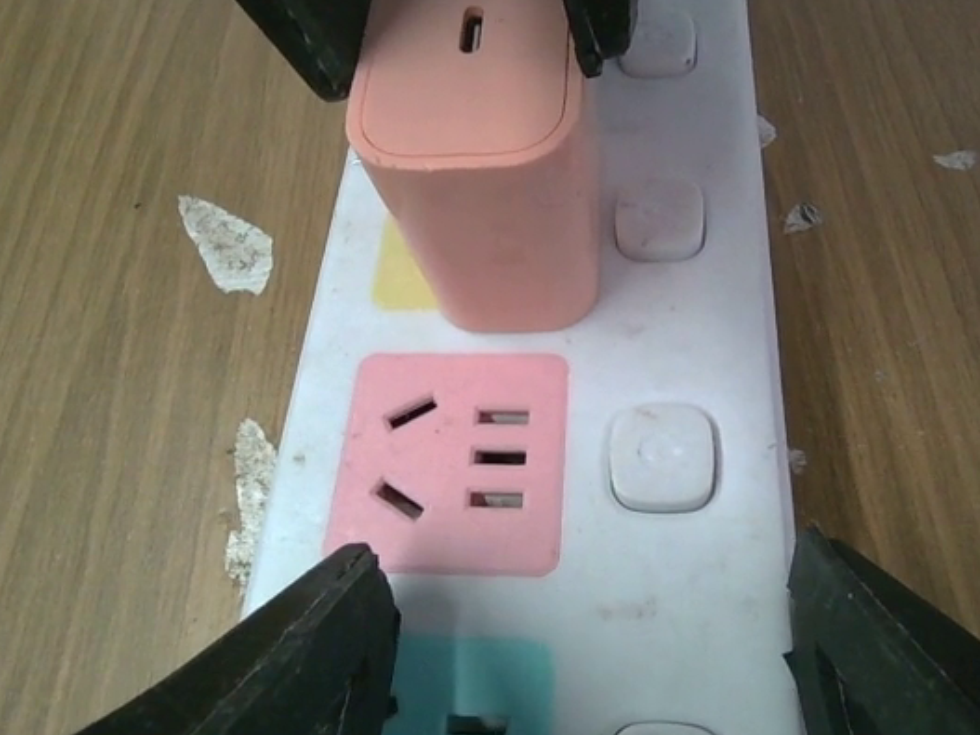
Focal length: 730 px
In the image, is the socket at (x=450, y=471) down or up with respect to the pale pink cube adapter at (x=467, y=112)?
=> down
Is the socket under 1.5 cm wide? Write 1 for yes and 0 for no.
=> 0
